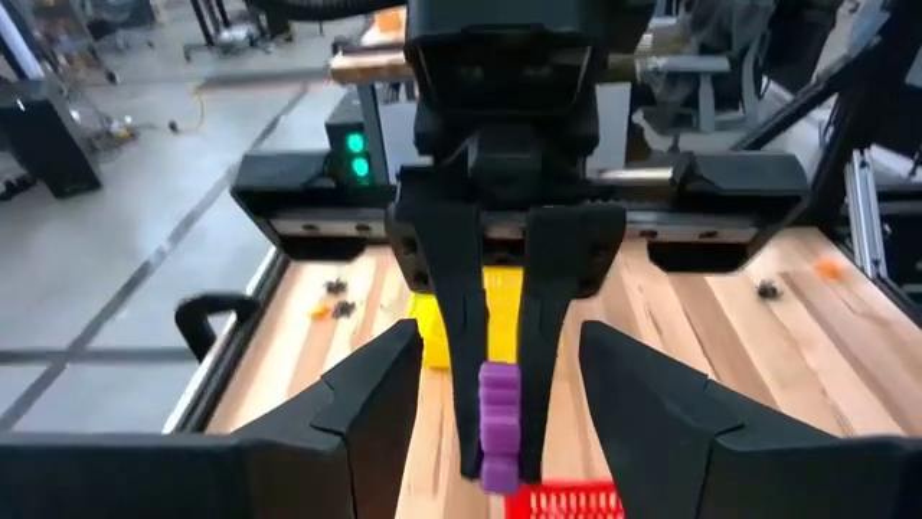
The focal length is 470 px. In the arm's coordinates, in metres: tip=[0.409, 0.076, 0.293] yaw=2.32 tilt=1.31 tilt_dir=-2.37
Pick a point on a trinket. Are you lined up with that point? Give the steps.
Trinket: at (497, 413)
Spot straight below the gripper: (511, 400)
Error right in the picture ≈ -0.003 m
Error up in the picture ≈ -0.002 m
Picture right, in the arm's axes = (cos(yaw), sin(yaw)) = (cos(2.32), sin(2.32)) = (-0.681, 0.732)
Picture up, in the arm's axes = (-sin(yaw), cos(yaw)) = (-0.732, -0.681)
Move = error right × picture right + error up × picture up = -0.003 × (-0.681, 0.732) + (-0.002) × (-0.732, -0.681) = (0.004, -0.001) m
New position = tip + move = (0.409, 0.076) + (0.004, -0.001) = (0.413, 0.075) m
Length of the move = √(0.004² + (-0.001)²) = 0.004 m
Lined up (within 0.02 m)? 0.004 < 0.02, so yes
